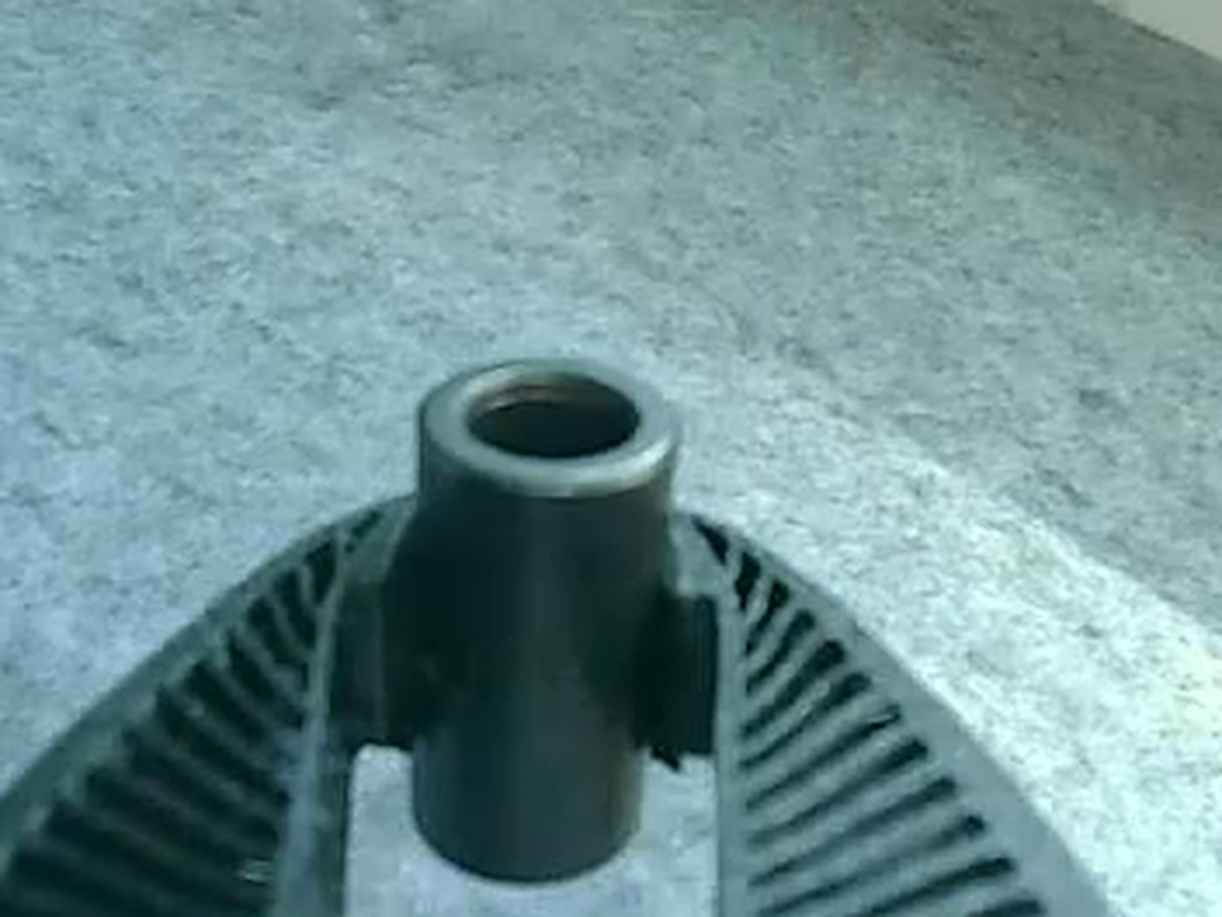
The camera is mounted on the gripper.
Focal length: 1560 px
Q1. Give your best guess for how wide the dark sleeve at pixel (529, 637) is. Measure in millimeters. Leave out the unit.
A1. 20

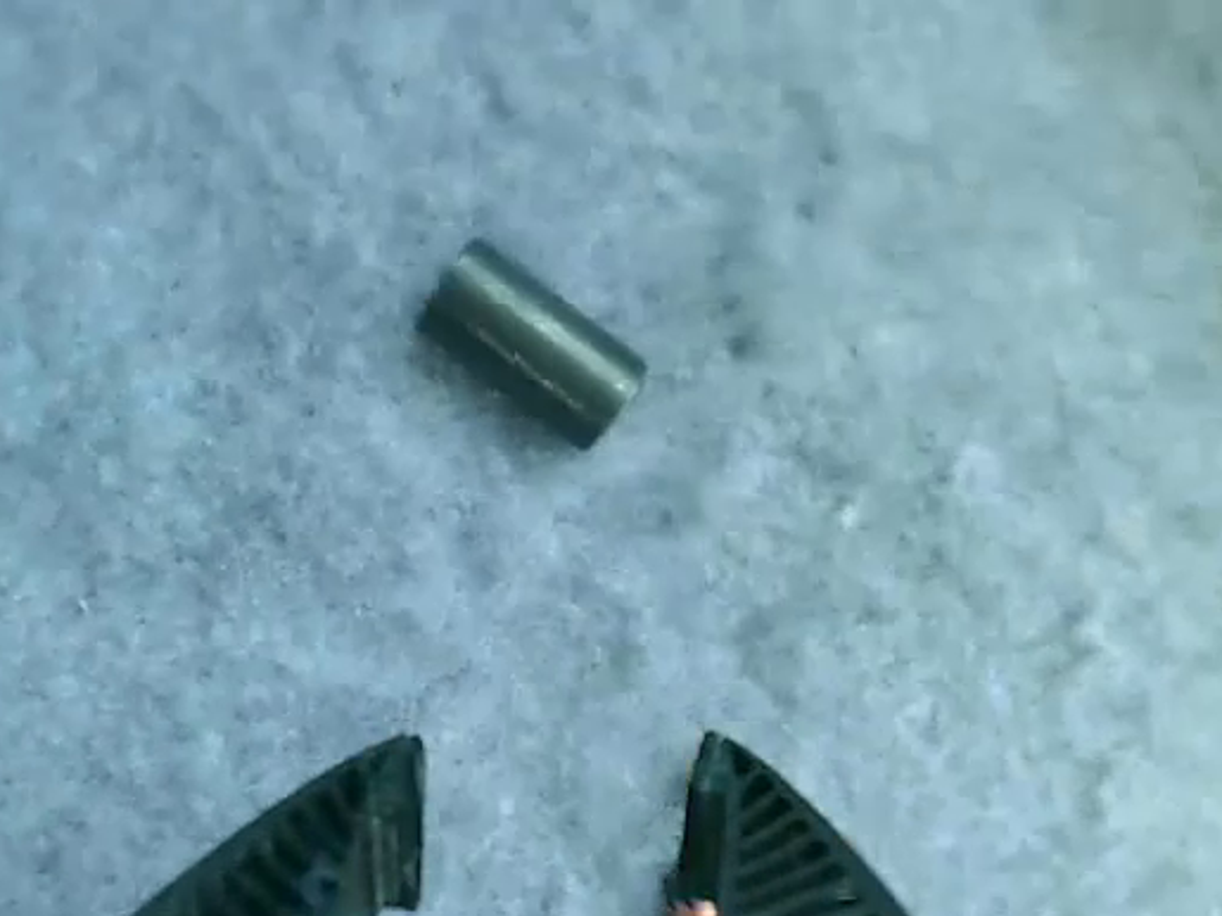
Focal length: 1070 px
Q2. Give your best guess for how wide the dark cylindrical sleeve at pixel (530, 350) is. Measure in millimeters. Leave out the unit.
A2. 17

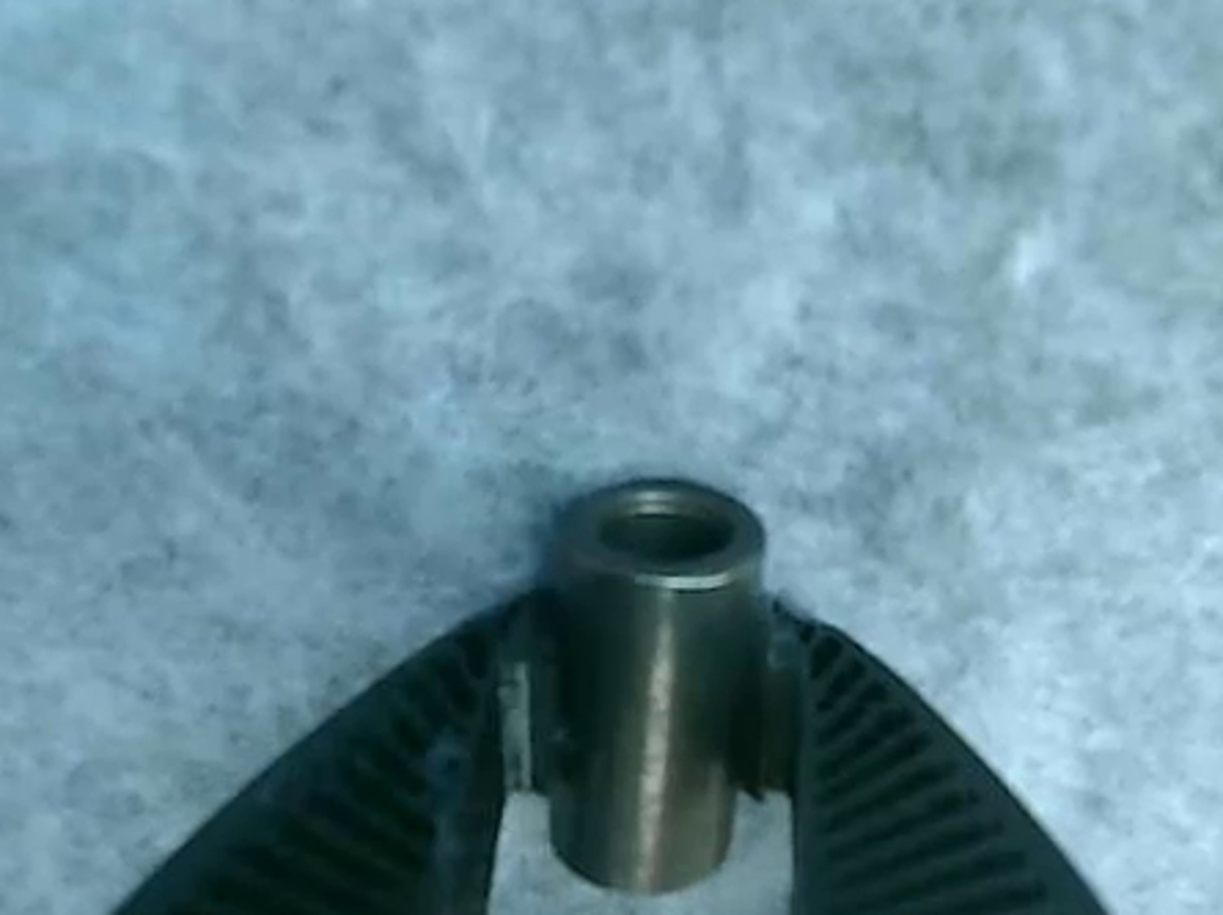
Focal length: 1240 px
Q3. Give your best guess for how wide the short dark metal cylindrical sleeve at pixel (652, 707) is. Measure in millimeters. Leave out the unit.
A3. 17

